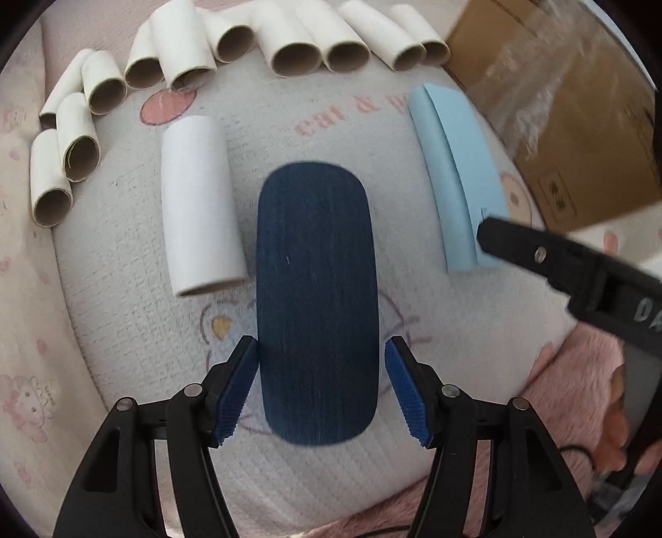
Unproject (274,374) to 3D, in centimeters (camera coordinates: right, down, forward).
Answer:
(-2.5, 4.7, 11.3)

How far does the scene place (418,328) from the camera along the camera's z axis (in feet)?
0.52

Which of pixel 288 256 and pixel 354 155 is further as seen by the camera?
pixel 354 155

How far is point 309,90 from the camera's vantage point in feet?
0.55

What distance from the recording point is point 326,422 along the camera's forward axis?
11.0 cm

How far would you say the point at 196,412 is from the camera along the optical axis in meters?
0.07

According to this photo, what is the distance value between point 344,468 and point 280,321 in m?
0.12

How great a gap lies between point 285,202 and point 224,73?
0.550 feet

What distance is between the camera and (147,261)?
0.460ft

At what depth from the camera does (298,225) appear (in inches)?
4.46

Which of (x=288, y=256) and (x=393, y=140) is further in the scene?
(x=393, y=140)

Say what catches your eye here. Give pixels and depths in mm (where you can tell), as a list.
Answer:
- dark blue case [317, 298]
- white quilted blanket [124, 331]: 132 mm
- single white cardboard tube [201, 207]: 111 mm

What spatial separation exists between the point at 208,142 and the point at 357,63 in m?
0.16

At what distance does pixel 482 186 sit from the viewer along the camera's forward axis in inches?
5.68

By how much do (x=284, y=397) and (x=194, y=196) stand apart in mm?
108

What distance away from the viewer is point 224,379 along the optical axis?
0.08 m

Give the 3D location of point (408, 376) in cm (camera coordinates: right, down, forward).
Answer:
(3.0, 3.8, 8.6)
